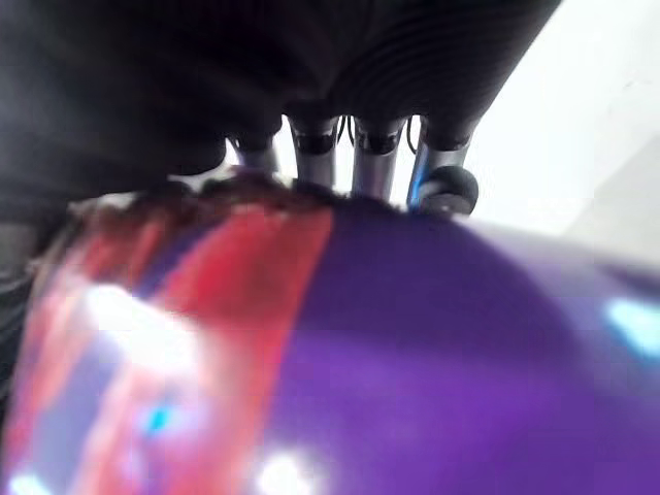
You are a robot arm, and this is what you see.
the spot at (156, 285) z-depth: 70 mm
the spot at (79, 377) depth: 72 mm
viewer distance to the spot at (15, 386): 82 mm
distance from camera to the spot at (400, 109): 75 mm
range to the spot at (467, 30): 56 mm
